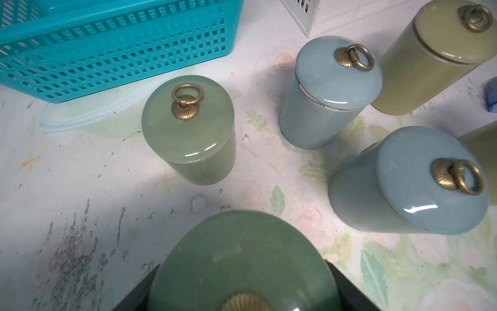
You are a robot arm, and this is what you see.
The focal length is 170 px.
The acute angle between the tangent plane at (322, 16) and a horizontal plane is 85 degrees.
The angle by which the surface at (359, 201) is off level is 88 degrees.
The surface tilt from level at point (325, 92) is 28 degrees.
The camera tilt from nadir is 22 degrees.
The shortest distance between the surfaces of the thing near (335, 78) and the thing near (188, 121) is 6.0 centimetres.
